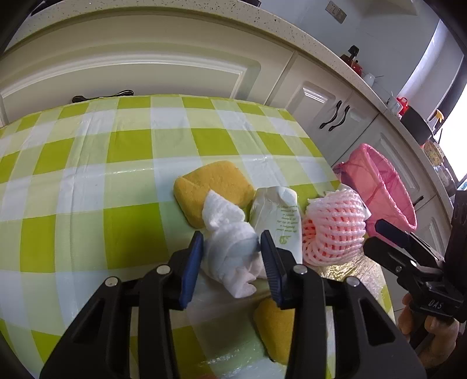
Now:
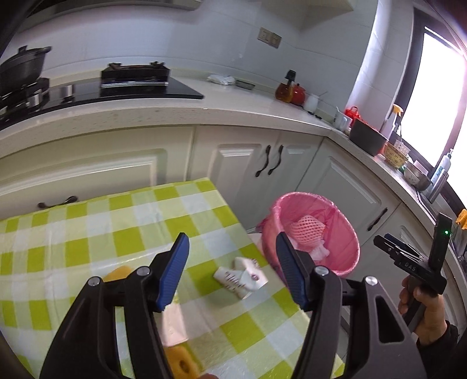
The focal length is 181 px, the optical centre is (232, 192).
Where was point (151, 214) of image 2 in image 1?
[239, 122]
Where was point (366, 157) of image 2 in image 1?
[414, 142]
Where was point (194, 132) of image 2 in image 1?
[291, 58]
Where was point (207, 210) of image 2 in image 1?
[296, 136]
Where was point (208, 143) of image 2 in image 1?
[298, 75]
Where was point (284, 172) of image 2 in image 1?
[340, 134]
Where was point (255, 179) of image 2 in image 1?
[318, 130]
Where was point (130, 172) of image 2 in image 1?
[214, 76]
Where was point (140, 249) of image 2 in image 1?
[232, 153]
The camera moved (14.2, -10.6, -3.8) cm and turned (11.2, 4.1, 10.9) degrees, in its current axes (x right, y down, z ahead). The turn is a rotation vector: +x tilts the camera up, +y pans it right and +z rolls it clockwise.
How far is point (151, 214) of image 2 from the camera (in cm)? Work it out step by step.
Match in image 1: (239, 122)
Lens distortion: too large to triangulate
Estimated depth ≈ 34.9 cm
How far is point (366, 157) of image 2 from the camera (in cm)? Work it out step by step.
Match in image 1: (414, 142)
Lens distortion: too large to triangulate
Estimated depth ≈ 54.3 cm
